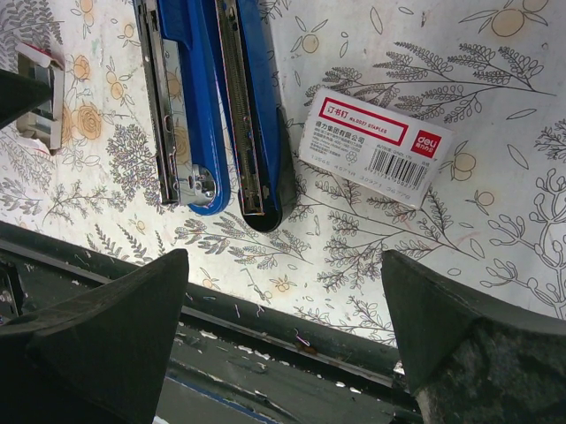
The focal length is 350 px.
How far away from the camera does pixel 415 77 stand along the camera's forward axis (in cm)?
16.5

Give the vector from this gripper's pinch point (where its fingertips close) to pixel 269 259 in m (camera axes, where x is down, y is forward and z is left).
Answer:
(0.010, 0.081, 0.011)

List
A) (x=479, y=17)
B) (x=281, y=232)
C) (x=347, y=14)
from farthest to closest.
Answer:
(x=281, y=232) → (x=347, y=14) → (x=479, y=17)

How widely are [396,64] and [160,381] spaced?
16.9cm

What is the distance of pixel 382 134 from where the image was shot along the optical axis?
16.1 cm

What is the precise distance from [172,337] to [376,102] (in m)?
0.14

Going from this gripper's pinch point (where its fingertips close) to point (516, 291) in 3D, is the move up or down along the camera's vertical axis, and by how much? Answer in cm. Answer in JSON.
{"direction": "down", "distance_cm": 1.9}

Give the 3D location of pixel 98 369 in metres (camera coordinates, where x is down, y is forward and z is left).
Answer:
(0.036, 0.079, 0.044)

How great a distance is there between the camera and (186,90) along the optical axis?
0.668ft

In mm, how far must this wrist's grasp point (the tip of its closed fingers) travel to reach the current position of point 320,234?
64

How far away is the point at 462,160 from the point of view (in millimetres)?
166

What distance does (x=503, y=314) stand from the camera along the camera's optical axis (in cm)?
7.8

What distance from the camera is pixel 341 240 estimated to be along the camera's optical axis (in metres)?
0.20

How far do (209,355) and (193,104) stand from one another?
19.6 cm

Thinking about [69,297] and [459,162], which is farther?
[69,297]

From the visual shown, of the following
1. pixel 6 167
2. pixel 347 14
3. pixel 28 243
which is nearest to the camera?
pixel 347 14

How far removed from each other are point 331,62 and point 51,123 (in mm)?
239

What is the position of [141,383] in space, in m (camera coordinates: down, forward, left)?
(0.050, 0.103, 0.043)

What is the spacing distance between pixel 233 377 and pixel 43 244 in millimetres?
243

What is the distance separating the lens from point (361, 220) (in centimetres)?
19.6

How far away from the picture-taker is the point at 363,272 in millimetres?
204

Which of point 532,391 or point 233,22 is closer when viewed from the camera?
point 532,391

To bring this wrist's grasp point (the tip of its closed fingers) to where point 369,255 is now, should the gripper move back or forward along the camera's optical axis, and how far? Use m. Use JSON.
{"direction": "forward", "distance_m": 0.050}

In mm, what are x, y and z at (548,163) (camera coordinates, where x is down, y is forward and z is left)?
(-23, 151, -116)

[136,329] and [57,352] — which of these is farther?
[136,329]

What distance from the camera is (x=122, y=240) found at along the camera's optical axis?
0.29 meters
